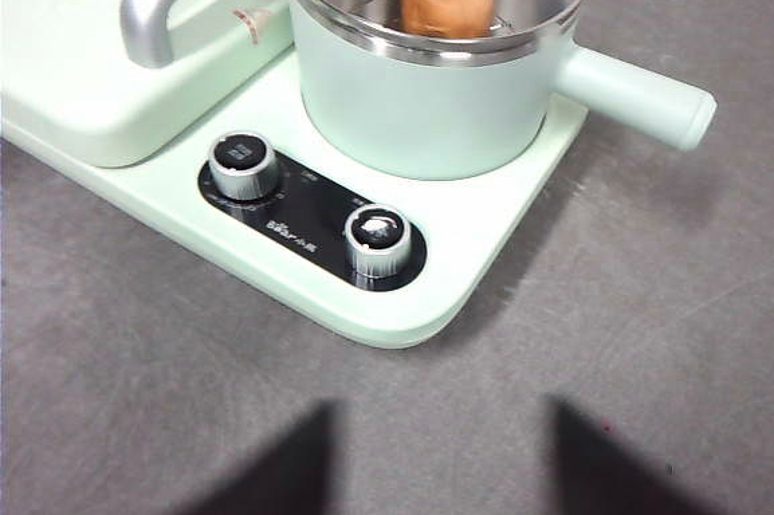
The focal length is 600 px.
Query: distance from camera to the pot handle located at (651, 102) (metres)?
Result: 0.309 metres
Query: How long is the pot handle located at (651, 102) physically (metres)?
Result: 0.080 metres
